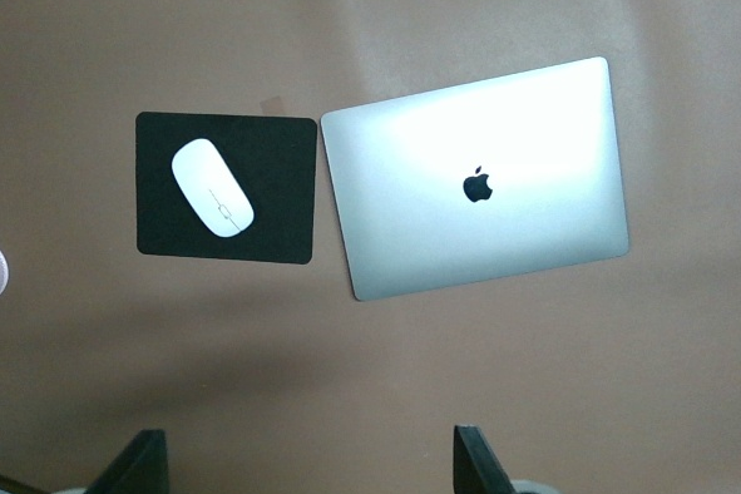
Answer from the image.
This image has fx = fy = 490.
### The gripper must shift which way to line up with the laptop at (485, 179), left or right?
Right.

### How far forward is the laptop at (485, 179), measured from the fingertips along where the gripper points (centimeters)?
Approx. 37.0 cm.

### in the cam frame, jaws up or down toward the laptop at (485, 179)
Up.

